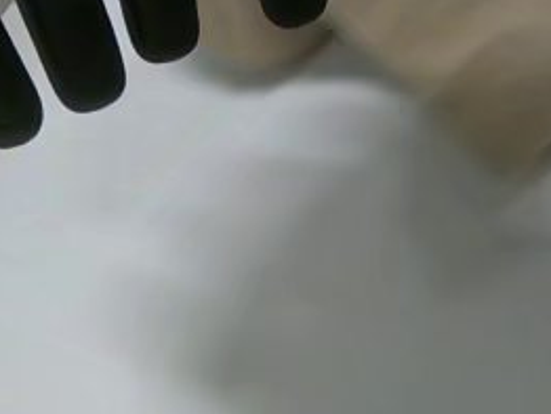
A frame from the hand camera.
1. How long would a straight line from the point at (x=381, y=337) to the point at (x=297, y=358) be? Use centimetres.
approx. 2.2 cm
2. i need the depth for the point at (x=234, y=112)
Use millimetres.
approx. 270 mm
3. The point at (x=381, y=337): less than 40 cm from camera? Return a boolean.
true
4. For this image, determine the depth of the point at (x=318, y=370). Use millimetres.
approx. 180 mm
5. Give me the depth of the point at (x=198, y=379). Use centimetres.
approx. 20.6 cm
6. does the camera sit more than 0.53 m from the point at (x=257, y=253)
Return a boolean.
false
